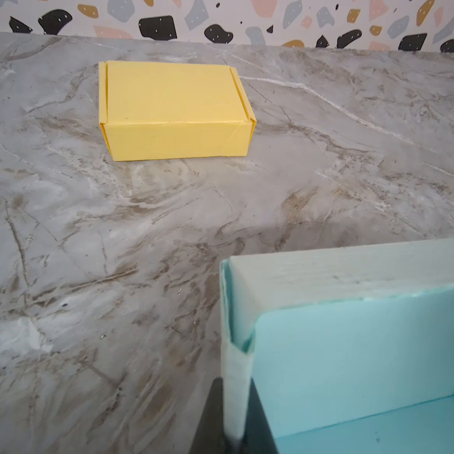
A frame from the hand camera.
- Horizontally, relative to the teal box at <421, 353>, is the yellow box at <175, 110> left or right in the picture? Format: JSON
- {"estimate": "left"}
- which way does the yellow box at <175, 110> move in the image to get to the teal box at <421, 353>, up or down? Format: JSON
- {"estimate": "down"}
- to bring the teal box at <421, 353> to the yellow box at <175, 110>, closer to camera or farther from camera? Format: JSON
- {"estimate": "farther"}
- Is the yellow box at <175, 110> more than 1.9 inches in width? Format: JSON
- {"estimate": true}
